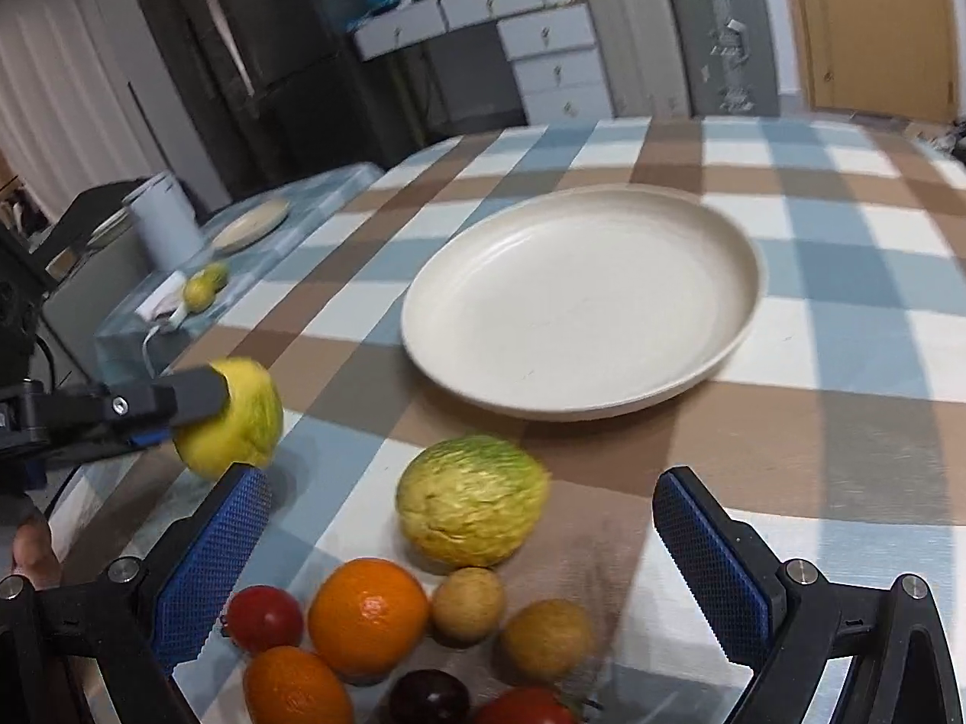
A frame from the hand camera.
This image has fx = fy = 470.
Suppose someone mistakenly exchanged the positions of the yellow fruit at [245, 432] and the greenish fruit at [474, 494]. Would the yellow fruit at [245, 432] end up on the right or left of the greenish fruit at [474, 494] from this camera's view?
right
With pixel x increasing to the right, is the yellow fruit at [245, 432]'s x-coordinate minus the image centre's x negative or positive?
negative
